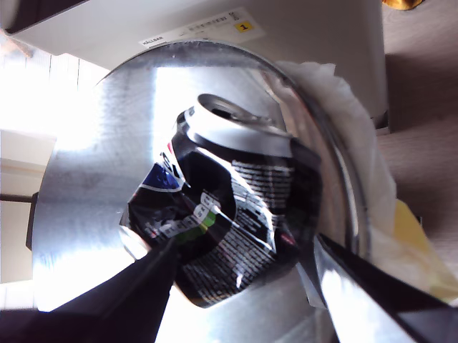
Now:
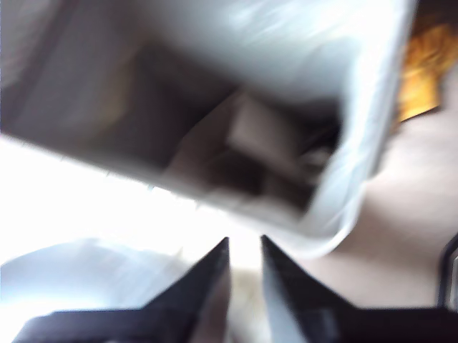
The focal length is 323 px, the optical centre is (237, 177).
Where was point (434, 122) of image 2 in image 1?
out of view
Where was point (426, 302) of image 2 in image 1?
out of view
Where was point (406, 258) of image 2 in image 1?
out of view
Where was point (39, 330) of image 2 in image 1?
on the gripper
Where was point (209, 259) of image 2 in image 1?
on the gripper
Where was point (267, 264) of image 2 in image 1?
on the gripper
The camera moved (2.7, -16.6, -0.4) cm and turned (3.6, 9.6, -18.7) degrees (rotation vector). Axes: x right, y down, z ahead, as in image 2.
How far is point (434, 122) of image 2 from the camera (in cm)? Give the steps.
Match in image 1: out of view, so can't triangulate
Depth by eye ≈ 85.1 cm
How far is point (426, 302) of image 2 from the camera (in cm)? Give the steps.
Match in image 1: out of view, so can't triangulate
Depth by eye ≈ 73.0 cm
